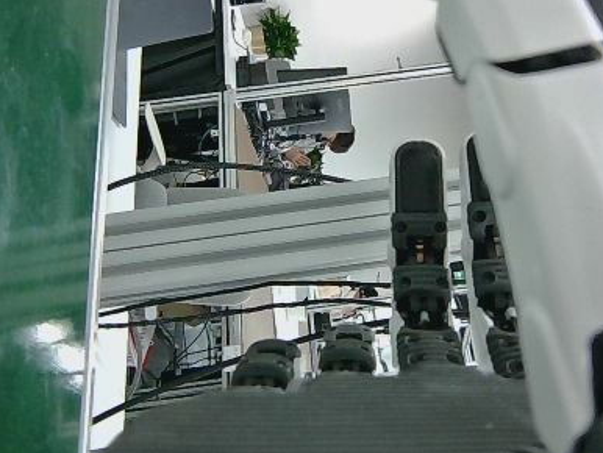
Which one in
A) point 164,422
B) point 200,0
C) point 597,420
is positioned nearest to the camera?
point 597,420

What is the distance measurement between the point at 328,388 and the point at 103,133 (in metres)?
0.31

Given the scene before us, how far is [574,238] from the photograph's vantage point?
9.3 centimetres

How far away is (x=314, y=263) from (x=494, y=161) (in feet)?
1.27

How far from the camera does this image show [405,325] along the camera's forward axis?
0.21 meters

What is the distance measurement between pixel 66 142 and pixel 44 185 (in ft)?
0.12

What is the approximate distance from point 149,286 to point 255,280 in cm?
7.1

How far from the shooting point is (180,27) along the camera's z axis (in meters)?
1.13

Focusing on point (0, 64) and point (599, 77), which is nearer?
point (599, 77)

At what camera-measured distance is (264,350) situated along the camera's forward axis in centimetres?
20.5

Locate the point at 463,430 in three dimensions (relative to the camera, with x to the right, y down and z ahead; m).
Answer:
(0.023, 0.029, 0.102)

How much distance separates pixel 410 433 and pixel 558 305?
0.03 meters

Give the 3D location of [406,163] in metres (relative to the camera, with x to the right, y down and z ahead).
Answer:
(0.035, -0.021, 0.241)

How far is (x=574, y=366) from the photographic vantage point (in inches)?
3.54

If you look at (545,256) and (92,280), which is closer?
(545,256)

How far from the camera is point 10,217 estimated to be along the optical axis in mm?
269

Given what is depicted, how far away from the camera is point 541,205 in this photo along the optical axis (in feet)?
0.32

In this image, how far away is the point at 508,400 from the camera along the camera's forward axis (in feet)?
0.37

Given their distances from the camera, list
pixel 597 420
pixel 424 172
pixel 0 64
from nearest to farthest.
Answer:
pixel 597 420
pixel 424 172
pixel 0 64

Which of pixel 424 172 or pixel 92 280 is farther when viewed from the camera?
pixel 92 280

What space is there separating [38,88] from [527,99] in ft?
0.83

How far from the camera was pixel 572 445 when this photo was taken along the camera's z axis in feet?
0.29

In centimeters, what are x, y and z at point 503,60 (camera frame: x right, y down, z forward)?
(2.9, -2.4, 10.2)
